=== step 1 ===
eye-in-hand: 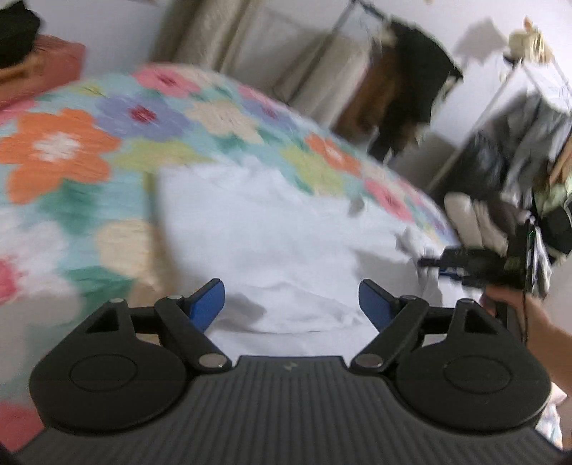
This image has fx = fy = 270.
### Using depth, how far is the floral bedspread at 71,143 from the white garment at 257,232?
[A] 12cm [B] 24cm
B

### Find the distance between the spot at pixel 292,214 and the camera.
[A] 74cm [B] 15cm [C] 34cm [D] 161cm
C

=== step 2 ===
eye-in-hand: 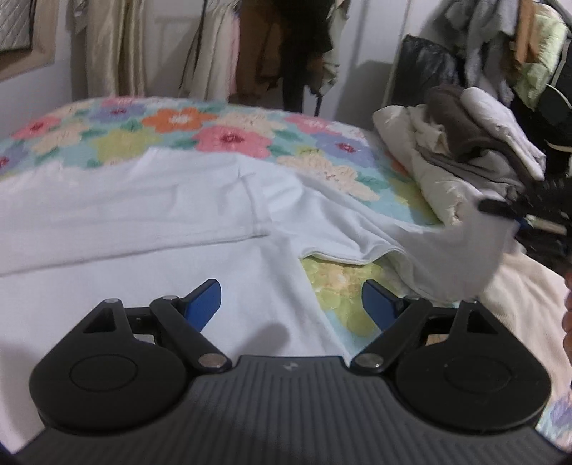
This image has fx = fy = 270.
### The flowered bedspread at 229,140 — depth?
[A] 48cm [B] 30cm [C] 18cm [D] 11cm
A

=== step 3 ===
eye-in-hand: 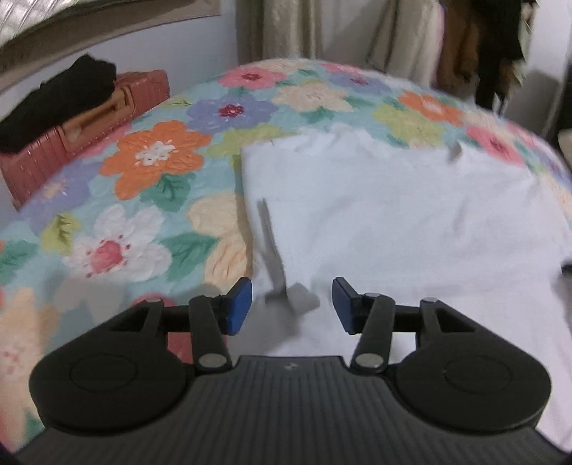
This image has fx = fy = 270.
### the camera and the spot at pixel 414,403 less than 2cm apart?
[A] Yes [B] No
B

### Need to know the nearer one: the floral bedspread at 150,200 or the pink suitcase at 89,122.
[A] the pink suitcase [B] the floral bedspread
B

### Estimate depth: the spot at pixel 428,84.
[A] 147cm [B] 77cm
B

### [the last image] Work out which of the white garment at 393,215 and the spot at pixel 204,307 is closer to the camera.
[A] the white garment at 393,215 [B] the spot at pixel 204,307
B

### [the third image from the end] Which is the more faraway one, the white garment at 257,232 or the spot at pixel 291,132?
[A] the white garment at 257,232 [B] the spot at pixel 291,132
B

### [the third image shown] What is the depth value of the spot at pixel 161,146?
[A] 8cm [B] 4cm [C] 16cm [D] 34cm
D

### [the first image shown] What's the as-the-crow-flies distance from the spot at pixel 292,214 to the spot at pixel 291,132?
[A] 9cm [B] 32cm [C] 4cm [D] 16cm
B

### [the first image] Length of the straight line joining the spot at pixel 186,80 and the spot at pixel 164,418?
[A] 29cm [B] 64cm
B

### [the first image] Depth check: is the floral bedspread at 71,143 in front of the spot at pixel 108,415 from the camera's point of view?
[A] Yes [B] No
B

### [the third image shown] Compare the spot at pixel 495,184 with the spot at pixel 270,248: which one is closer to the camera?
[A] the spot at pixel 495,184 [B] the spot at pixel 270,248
B

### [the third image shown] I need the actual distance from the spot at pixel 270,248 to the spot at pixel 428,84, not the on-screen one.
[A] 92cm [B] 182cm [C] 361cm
A

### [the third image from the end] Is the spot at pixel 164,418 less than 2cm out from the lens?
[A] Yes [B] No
B

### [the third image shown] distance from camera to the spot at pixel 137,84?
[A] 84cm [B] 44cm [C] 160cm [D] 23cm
B

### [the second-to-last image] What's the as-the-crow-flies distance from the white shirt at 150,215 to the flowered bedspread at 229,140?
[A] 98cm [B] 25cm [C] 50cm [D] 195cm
B

